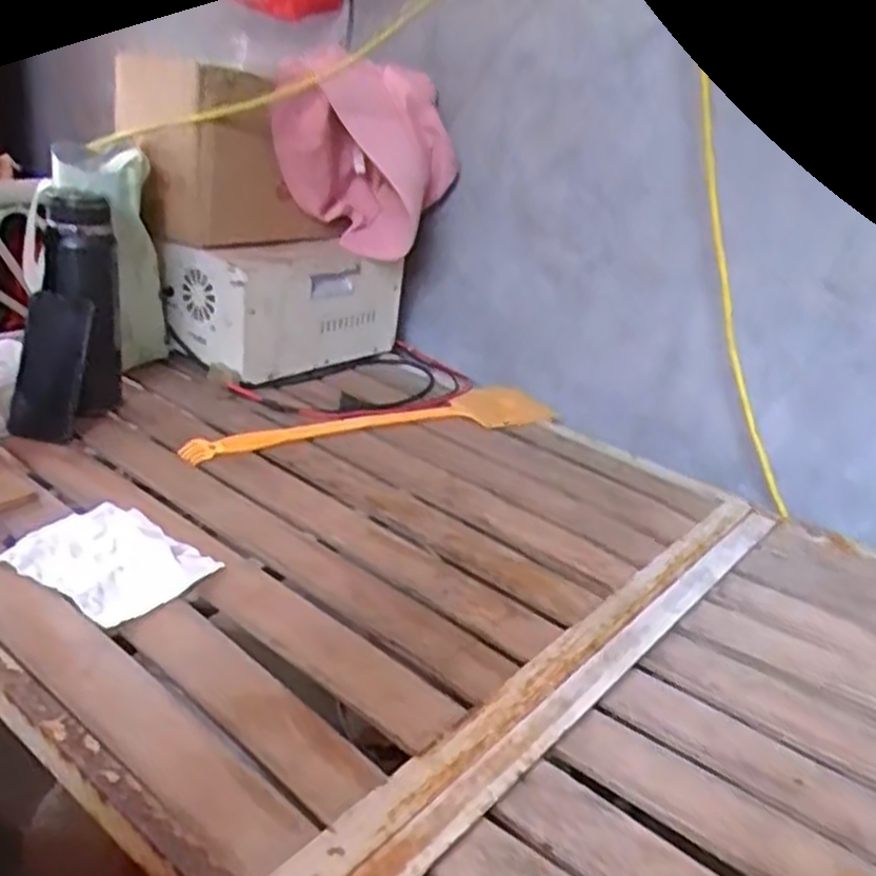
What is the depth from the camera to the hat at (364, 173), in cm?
121.9
